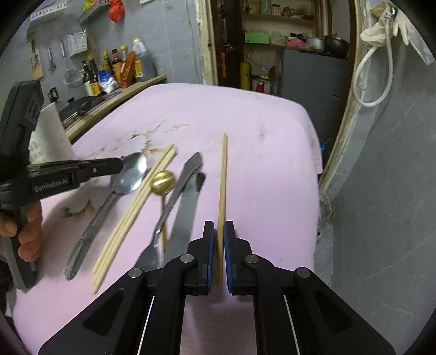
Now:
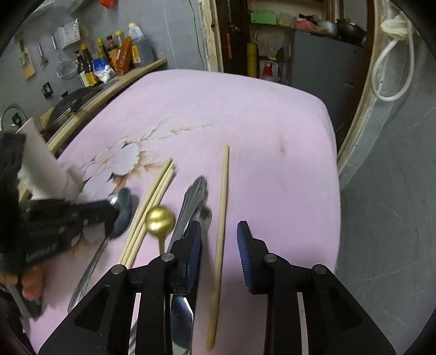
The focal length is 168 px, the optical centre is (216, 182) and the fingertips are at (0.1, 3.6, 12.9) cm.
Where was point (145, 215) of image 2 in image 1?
[150, 180]
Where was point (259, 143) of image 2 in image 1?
[243, 132]
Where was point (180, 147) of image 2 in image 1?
[180, 137]
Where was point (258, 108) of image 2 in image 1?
[244, 110]
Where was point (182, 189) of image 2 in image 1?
[181, 162]
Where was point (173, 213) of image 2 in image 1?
[174, 176]
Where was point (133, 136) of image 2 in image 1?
[140, 130]
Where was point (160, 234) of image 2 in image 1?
[162, 192]
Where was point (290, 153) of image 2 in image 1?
[268, 137]
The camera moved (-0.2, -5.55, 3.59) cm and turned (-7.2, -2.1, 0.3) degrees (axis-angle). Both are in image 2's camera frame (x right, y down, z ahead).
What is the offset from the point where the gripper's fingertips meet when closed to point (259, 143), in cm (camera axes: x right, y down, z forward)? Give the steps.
In image 1: (243, 132)
Lens distortion: small
Without the rotation = (243, 132) rotated by (7.2, 2.1, -0.3) degrees = (250, 107)
Shift in y = 107 - 143 = -36 px
Pixels from centre = 107 - 182 = -75 px
Depth = (focal length * move down - pixels from centre * move ahead) / shift = (168 * (-5.55) - (-75) * 3.59) / (-36) = (-932.4 - (-269.25)) / (-36) = -663.15 / (-36) = 18.4 cm
Right of the camera ~ 4.9 cm
Down from the camera ~ -4.4 cm
From the fingertips = (right, down, depth) - fingertips = (4.9, -4.4, 18.4) - (0.1, 3.6, 12.9) = (4.8, -8.0, 5.5) cm
If I closed now, would that point be between the fingertips? no
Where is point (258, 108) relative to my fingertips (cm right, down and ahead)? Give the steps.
In image 1: (244, 110)
Lens distortion: small
Without the rotation = (244, 110) rotated by (7.2, 2.1, -0.3) degrees = (252, 83)
Shift in y = 83 - 108 = -25 px
Pixels from centre = 83 - 182 = -99 px
Depth = (focal length * move down - pixels from centre * move ahead) / shift = (168 * (-5.55) - (-99) * 3.59) / (-25) = (-932.4 - (-355.41)) / (-25) = -576.99 / (-25) = 23.1 cm
Right of the camera ~ 6.4 cm
Down from the camera ~ -11.2 cm
From the fingertips = (right, down, depth) - fingertips = (6.4, -11.2, 23.1) - (0.1, 3.6, 12.9) = (6.3, -14.8, 10.2) cm
If I closed now, would that point be between the fingertips? no
